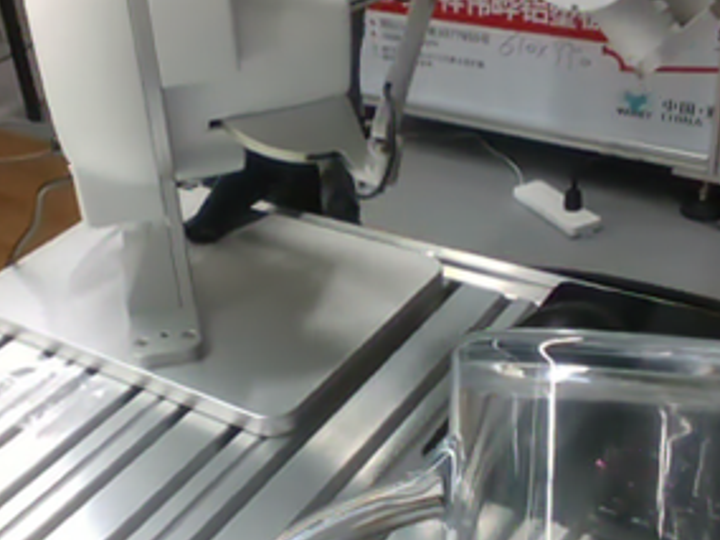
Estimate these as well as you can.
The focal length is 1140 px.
- closer: the point at (368, 275) or the point at (652, 193): the point at (368, 275)
- camera depth of the point at (239, 196): 0.87 m
- the point at (409, 166) distance to camera: 3.05 m
- the point at (520, 21) observed depth: 2.72 m
- measured depth of the point at (523, 186): 2.84 m
- distance from camera to the point at (26, 396): 0.72 m
- line length the point at (409, 166) to the point at (26, 396): 2.38 m
- the point at (523, 186) distance from the point at (368, 275): 2.09 m
